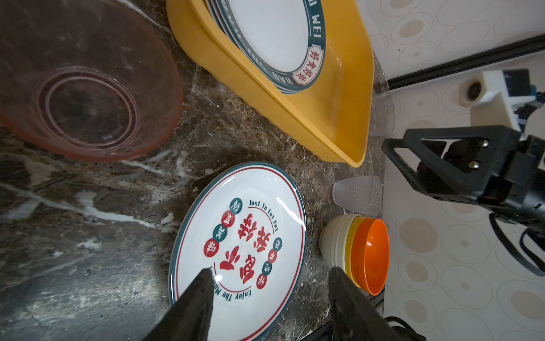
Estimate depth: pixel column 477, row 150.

18.8 centimetres

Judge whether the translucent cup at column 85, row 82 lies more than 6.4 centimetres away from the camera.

yes

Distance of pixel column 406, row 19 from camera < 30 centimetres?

no

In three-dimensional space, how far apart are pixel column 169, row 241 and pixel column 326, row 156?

24.8 centimetres

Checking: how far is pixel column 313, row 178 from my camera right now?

35.8 centimetres

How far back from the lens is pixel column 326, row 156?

31.7 centimetres

